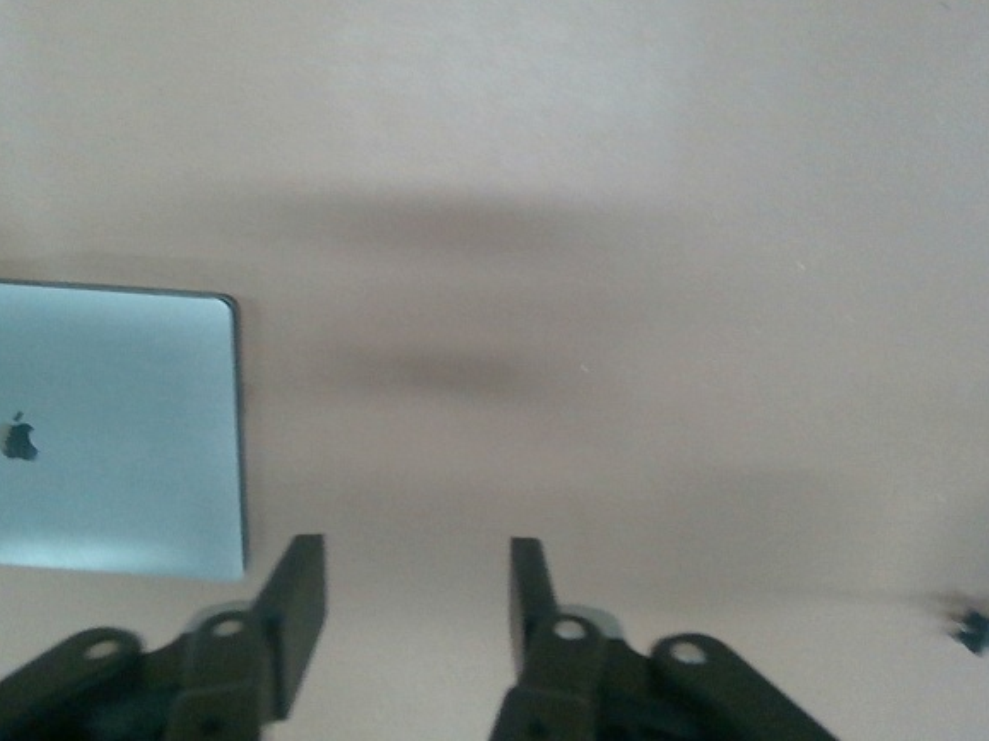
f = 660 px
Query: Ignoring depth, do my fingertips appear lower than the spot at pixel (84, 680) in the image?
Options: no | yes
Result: no
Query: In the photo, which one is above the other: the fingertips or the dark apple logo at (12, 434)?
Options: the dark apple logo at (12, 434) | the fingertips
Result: the dark apple logo at (12, 434)
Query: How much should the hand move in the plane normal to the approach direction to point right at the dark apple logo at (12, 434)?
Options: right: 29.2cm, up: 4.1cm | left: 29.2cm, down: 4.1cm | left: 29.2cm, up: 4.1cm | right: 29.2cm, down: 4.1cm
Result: left: 29.2cm, down: 4.1cm
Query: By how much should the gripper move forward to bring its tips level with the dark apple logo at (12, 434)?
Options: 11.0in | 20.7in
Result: 11.0in
